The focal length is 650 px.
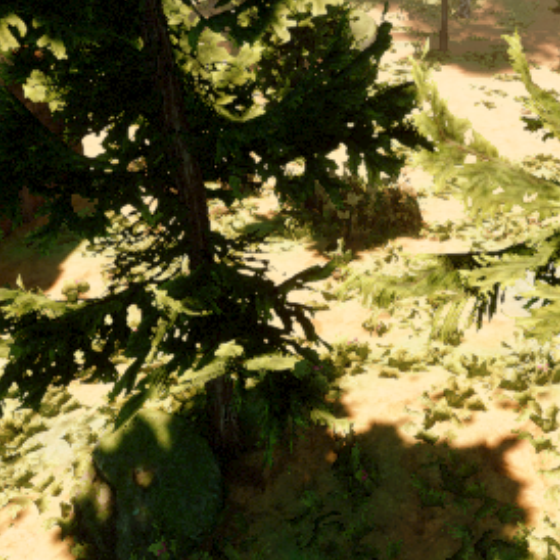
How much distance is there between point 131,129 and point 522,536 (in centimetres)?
1551

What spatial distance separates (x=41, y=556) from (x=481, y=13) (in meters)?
31.3

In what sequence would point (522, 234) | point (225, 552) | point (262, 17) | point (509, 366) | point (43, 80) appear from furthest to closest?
1. point (522, 234)
2. point (509, 366)
3. point (225, 552)
4. point (43, 80)
5. point (262, 17)

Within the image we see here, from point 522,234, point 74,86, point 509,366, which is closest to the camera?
point 74,86

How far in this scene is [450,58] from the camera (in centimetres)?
2499

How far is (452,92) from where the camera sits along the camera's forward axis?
21.2 metres

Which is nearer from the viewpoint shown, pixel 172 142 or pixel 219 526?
pixel 172 142

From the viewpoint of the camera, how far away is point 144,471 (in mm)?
7800

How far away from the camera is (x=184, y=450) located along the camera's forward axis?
7.91 metres

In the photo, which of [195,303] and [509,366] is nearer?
[195,303]

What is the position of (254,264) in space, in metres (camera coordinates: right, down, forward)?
(-0.38, -0.39, 12.79)

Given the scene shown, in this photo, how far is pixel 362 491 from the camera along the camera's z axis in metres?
7.58

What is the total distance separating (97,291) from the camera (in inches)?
472

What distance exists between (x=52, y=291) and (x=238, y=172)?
7.00 m

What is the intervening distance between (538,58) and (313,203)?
15.9m

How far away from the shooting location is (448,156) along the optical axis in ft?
14.4

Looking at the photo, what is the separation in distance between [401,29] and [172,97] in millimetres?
25964

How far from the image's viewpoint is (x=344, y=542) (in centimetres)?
718

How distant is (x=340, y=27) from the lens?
18.9ft

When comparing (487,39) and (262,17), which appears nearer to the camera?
(262,17)

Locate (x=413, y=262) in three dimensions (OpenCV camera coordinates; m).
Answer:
(0.97, -0.14, 4.60)

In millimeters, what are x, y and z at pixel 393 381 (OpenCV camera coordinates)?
(1571, 1278, 8903)

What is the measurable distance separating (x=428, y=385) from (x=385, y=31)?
499 centimetres
